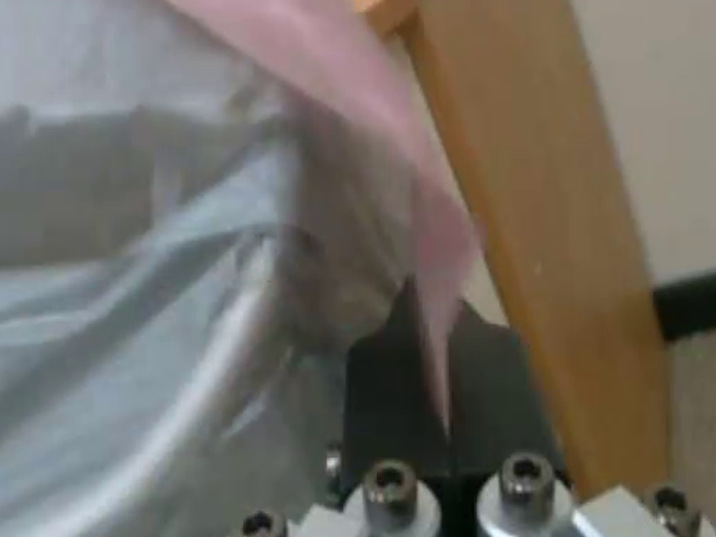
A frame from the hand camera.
The depth at the point at (673, 288) is 707 millimetres.
The point at (697, 294) is farther from the camera than the point at (517, 201) by 307 millimetres.
The actual distance between the point at (517, 201) and the point at (634, 84) is close to 312 millimetres.
Depth-wise, of the point at (634, 84) and the point at (565, 381), the nearer is the point at (565, 381).
Out of the point at (611, 29) and the point at (605, 305), closest to the camera is the point at (605, 305).
